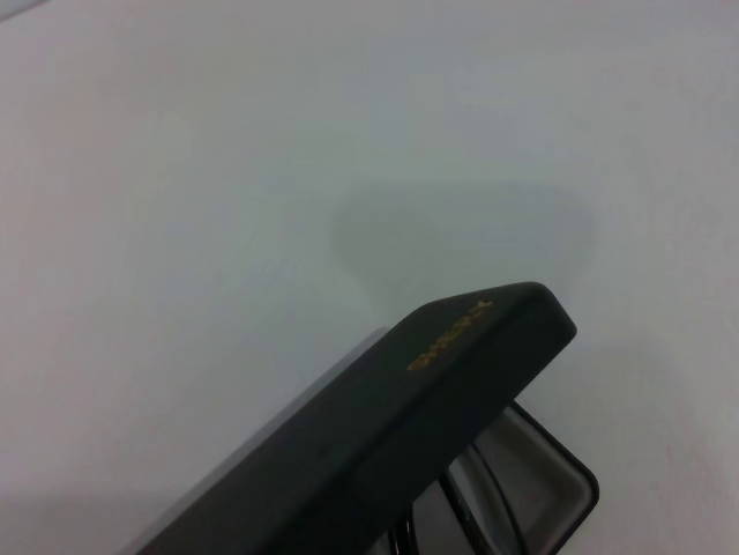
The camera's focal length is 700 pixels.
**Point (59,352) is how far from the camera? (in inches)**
Approx. 9.1 inches.

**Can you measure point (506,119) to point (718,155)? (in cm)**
Approx. 9.3 centimeters.

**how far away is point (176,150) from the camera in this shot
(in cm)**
Approx. 27.3 centimeters.

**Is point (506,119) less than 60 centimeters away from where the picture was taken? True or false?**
True.

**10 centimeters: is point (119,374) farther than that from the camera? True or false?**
True.

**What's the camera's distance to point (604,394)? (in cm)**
Approx. 24.5 centimeters.

